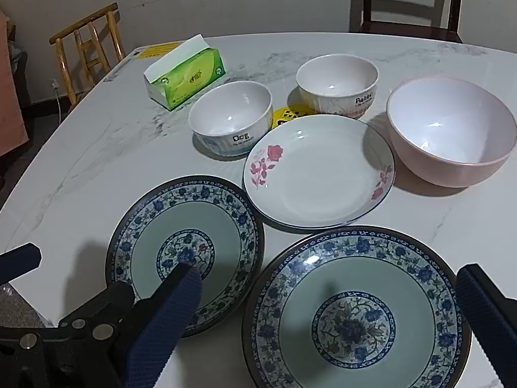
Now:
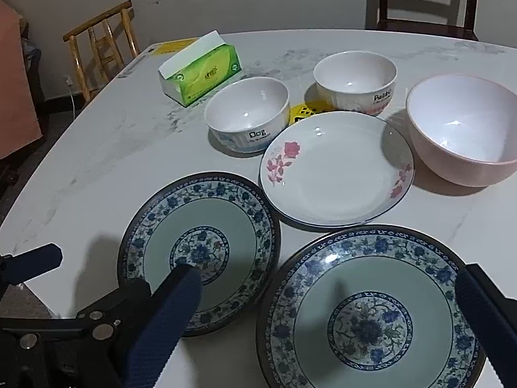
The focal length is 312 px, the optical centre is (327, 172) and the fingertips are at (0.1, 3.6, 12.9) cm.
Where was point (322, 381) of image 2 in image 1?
[308, 380]
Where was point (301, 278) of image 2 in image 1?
[285, 279]
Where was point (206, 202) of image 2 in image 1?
[191, 205]
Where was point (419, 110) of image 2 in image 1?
[399, 112]
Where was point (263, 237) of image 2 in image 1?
[247, 239]
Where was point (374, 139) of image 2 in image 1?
[355, 141]
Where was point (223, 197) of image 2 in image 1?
[208, 200]
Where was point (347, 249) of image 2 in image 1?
[330, 250]
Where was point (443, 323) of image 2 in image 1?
[425, 321]
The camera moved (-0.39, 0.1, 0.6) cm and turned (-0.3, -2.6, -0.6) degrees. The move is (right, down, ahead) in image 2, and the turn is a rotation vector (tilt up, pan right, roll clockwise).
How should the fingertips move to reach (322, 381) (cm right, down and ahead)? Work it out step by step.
Same point in image 1: (308, 380)
Lens distortion: too large to triangulate
Depth ≈ 21.0 cm
Right of the camera ≈ -0.4 cm
Down from the camera ≈ 16.8 cm
Offset = (right, down, depth) − fingertips = (-0.4, 16.8, 21.0) − (0.1, 3.6, 12.9) = (-0.5, 13.2, 8.1) cm
Would closing now pinch that exact spot? no
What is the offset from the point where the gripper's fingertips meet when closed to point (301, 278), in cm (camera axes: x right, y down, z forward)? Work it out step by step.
Same point in image 1: (285, 279)
Lens distortion: small
Without the rotation = (285, 279) rotated by (0.3, 2.6, 0.6) degrees = (298, 276)
Disparity in x = 298 − 301 = -3 px, too small to triangulate
Depth ≈ 26.8 cm
Right of the camera ≈ -2.3 cm
Down from the camera ≈ 9.5 cm
Offset = (right, down, depth) − fingertips = (-2.3, 9.5, 26.8) − (0.1, 3.6, 12.9) = (-2.4, 5.9, 13.9) cm
Would closing now pinch that exact spot? no
